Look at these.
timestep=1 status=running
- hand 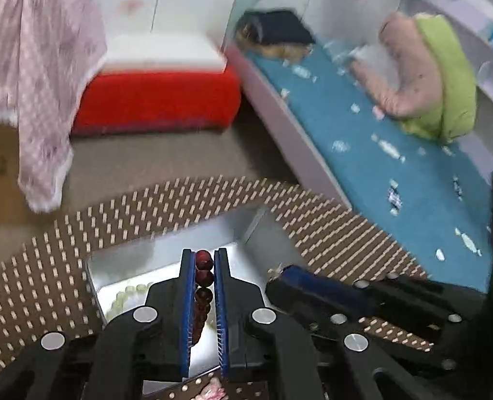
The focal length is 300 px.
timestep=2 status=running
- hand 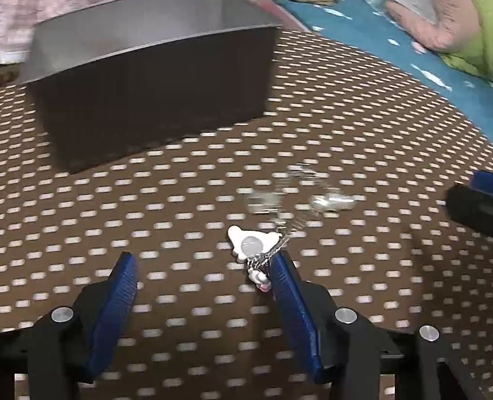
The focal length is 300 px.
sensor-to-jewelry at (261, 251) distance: 0.14 m
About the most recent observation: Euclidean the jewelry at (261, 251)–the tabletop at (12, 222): 0.14 m
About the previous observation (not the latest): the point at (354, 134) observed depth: 1.07 m
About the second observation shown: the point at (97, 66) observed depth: 0.12 m
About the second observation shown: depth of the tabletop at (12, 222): 0.13 m
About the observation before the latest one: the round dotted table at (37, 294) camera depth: 0.19 m
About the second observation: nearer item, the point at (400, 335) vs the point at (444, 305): The point at (400, 335)
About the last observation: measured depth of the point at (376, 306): 0.13 m
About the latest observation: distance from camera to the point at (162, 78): 0.14 m
